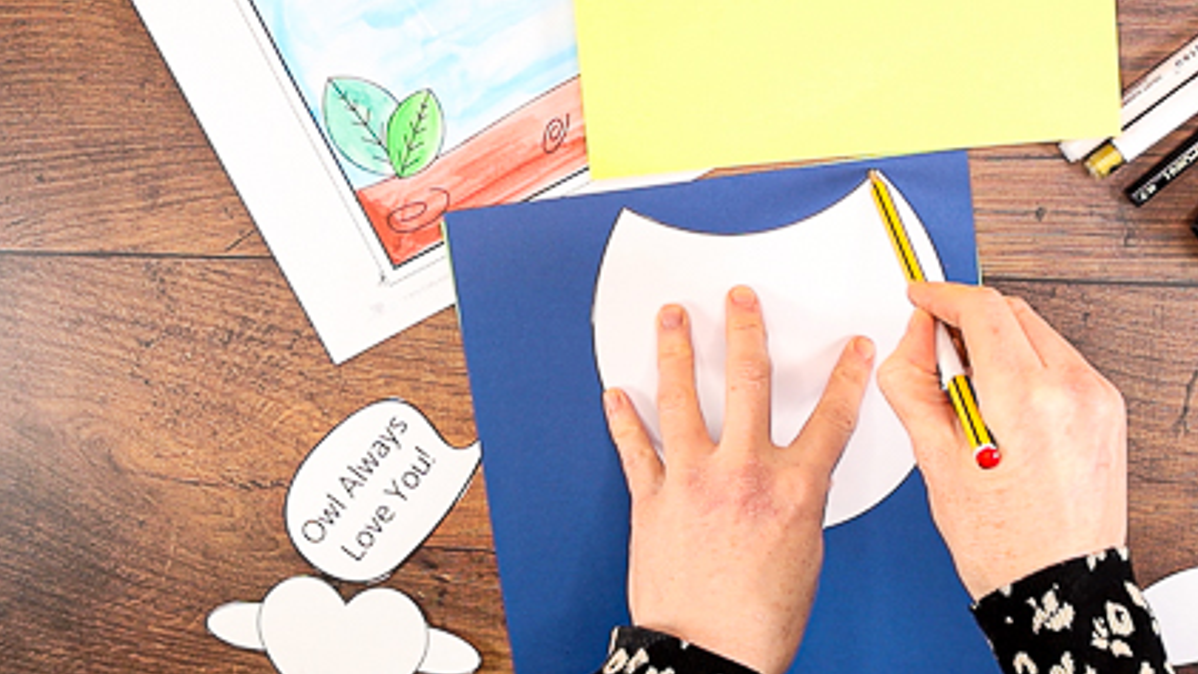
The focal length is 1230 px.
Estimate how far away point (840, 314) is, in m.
0.51
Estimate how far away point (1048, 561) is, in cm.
43.9
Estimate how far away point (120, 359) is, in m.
0.51
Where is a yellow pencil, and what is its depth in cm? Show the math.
Position in the image: (943, 337)
Endpoints: (872, 172), (991, 467)
Span in the image = √((991 − 872)² + (467 − 172)²) = 318 px
Real span ≈ 11.7 cm
Depth = focal length × real span ÷ span in the image = 1230 × 11.7 ÷ 318 = 45.3 cm
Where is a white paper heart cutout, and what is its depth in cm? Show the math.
Position in the image: (342, 644)
Endpoints: (260, 624), (422, 661)
Span in the image = √((422 − 260)² + (661 − 624)²) = 166 px
Real span ≈ 6.9 cm
Depth = focal length × real span ÷ span in the image = 1230 × 6.9 ÷ 166 = 51.1 cm
